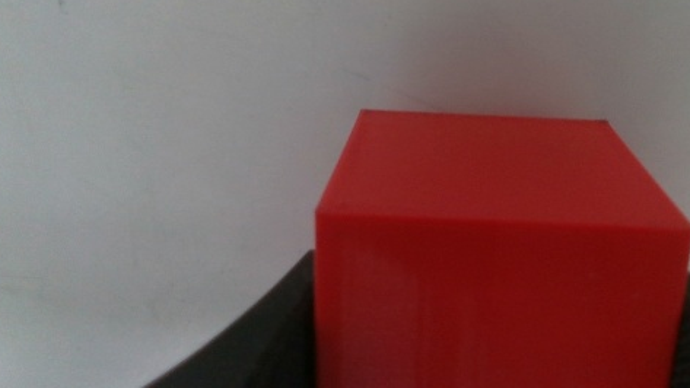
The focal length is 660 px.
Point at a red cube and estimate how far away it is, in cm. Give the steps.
Pixel: (498, 250)
Edge pixels: (315, 248), (689, 248)
Size in the image = 689 - 315 = 374 px
Physical size ≈ 4.8 cm
Depth = focal length × physical size / size in the image = 660 × 4.8 / 374 = 8.5 cm
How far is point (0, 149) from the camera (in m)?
0.146
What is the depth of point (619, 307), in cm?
8.7
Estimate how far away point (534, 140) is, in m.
0.121
